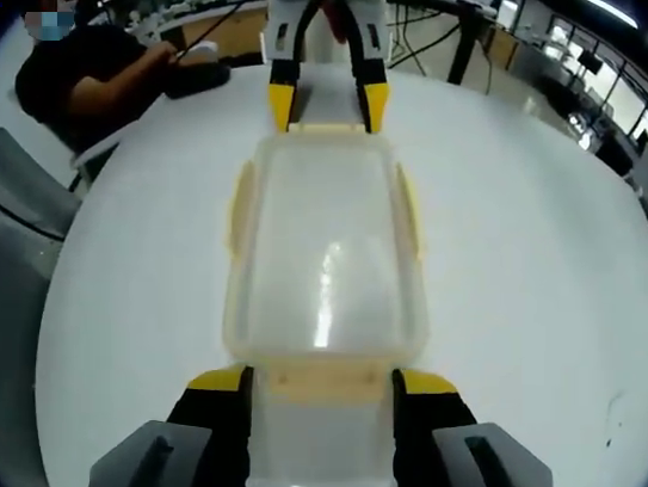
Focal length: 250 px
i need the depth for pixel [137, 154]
around 205 mm
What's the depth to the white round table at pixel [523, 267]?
around 150 mm
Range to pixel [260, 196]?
around 170 mm
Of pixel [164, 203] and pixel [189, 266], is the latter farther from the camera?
no
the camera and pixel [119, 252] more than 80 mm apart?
yes
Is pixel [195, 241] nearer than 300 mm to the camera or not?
yes
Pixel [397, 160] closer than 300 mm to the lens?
yes
